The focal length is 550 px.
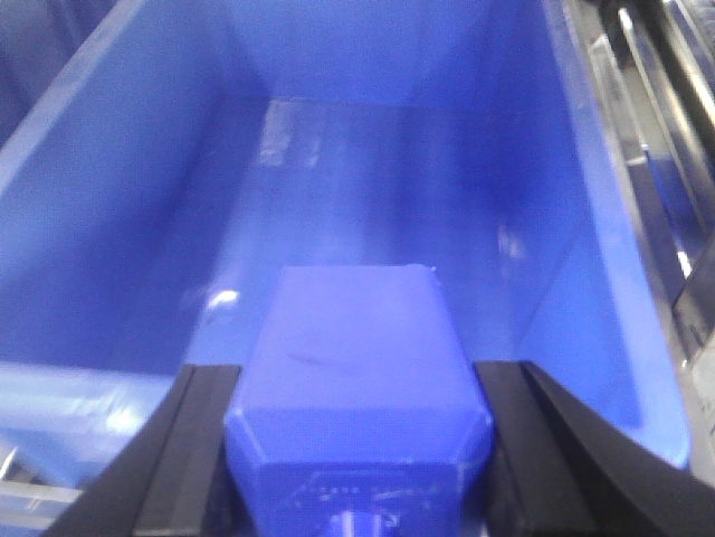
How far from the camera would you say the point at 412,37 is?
571 millimetres

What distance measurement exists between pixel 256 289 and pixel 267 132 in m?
0.208

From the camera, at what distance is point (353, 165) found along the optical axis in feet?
1.855

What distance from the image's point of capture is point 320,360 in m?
0.099

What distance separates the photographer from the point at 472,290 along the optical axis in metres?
0.462

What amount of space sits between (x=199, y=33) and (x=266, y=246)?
0.232 meters

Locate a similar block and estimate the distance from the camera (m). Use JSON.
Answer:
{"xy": [358, 382], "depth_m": 0.092}

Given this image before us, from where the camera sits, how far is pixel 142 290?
0.453 m

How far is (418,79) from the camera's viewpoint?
60.4 cm

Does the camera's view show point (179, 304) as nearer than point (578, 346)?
No

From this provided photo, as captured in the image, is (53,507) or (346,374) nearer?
(346,374)

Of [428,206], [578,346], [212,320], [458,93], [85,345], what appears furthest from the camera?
[458,93]

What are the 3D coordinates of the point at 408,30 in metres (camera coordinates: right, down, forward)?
(0.052, -0.222, 0.566)

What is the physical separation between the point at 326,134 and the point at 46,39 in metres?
0.295

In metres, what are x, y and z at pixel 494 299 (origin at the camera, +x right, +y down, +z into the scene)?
(0.112, 0.041, 0.454)

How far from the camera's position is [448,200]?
533mm

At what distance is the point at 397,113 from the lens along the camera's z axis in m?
0.620

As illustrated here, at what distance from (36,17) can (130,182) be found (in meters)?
0.242
